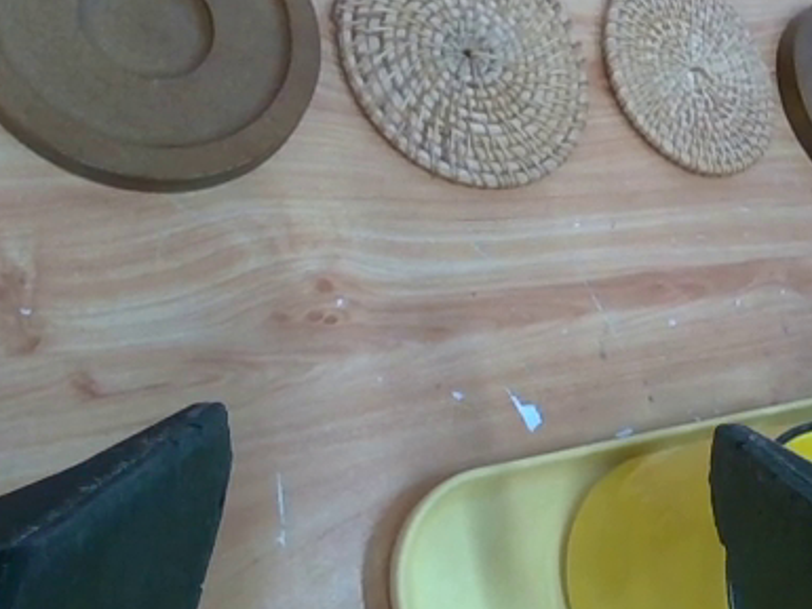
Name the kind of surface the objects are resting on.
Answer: A scuffed wood-grain surface
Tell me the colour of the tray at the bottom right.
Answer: The tray is pale yellow.
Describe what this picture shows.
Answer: Two round woven mats and brown round wooden-looking pieces lie along the top, with a pale tray holding something yellow at the bottom right and dark gripper fingers at the lower edges.
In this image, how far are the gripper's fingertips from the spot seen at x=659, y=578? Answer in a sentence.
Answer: From the end effector fingertips to the spot seen at x=659, y=578 it is 114 mm.
